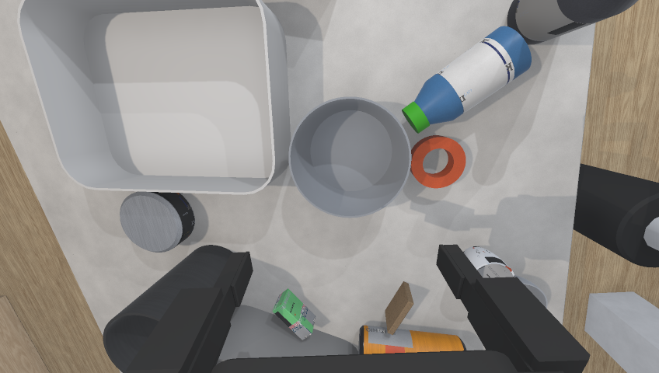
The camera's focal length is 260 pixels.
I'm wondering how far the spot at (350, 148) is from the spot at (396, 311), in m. 0.213m
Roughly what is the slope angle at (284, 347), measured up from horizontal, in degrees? 90°
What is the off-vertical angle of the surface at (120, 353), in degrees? 0°
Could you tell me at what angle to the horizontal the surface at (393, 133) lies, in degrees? 73°
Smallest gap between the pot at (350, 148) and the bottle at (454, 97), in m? 0.012m
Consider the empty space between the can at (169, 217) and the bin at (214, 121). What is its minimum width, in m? 0.010m
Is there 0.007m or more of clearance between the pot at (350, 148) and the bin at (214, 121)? yes
